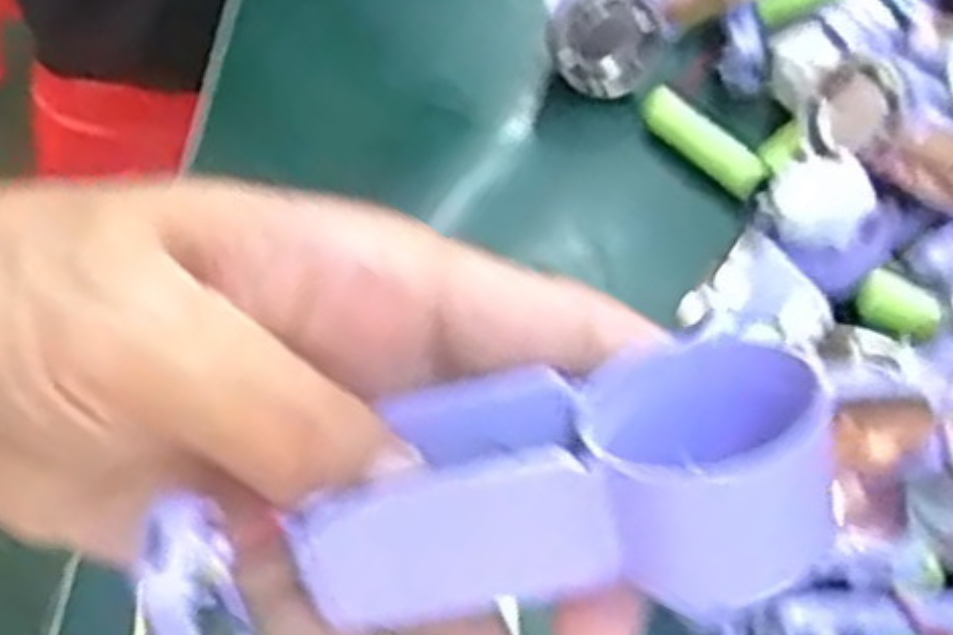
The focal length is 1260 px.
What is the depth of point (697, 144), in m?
0.45
